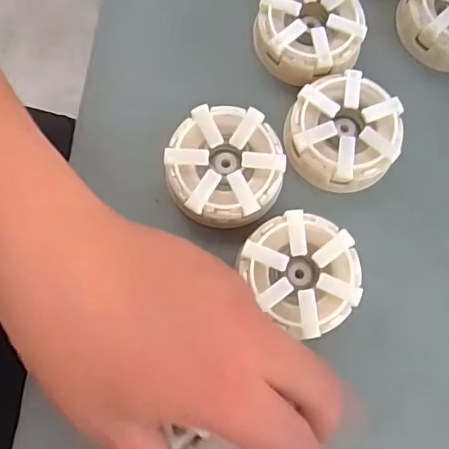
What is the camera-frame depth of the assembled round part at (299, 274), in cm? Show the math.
Edge pixels: (272, 218), (339, 325)
True size across the line of sight ≈ 6.5 cm
Apparent size = √((339 - 272)² + (325 - 218)²) = 126 px
Focal length ≈ 500 px
Depth = focal length × true size / apparent size = 500 × 6.5 / 126 = 25.8 cm
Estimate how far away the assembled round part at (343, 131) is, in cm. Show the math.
Edge pixels: (346, 70), (346, 193)
True size across the line of sight ≈ 6.8 cm
Apparent size = 193 - 70 = 123 px
Depth = focal length × true size / apparent size = 500 × 6.8 / 123 = 27.6 cm
